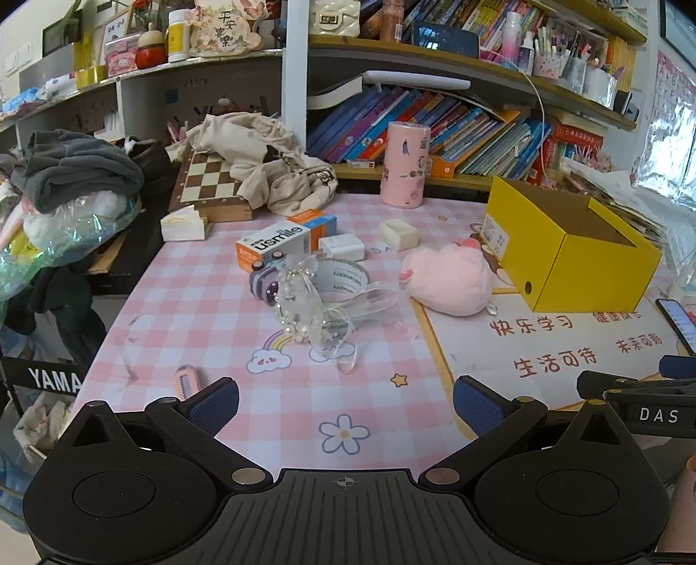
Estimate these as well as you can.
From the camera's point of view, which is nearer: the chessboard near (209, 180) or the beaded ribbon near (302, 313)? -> The beaded ribbon
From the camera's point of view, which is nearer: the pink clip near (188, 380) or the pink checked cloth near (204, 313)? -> The pink clip
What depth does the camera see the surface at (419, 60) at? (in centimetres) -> Roughly 62 cm
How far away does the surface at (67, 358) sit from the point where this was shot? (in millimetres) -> Roughly 743 mm
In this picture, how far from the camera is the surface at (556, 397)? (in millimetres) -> Roughly 278 mm
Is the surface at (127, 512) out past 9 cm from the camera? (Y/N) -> N
